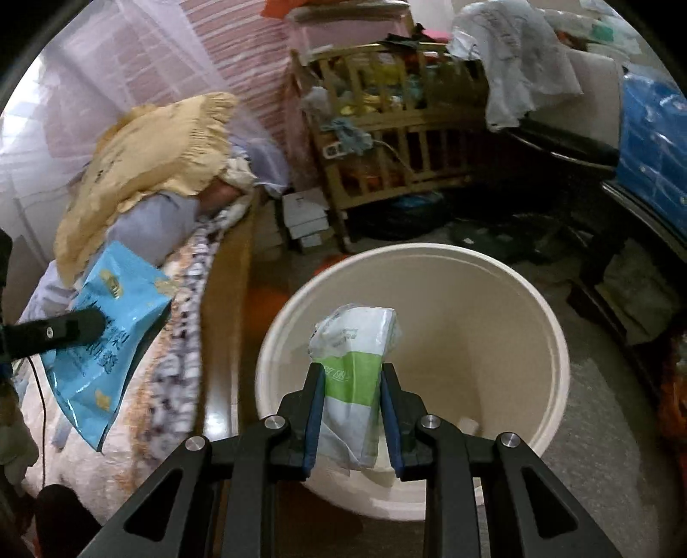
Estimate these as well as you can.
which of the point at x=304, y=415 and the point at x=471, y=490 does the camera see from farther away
The point at x=304, y=415 is further away.
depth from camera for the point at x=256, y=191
Around 60.6cm.
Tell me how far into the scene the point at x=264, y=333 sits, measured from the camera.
Around 32.5cm.
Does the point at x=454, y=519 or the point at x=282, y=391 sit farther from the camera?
The point at x=282, y=391 sits farther back.
